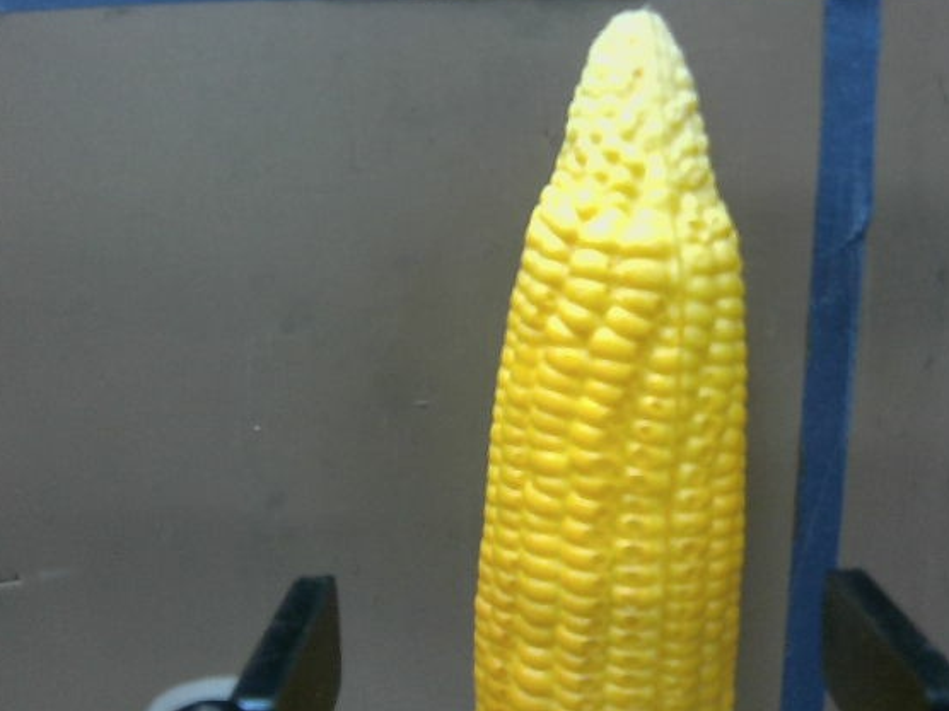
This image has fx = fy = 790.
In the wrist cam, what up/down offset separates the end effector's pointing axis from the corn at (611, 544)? up 22 mm
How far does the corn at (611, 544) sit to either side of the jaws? right 4 mm
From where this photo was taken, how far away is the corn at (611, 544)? 129 mm
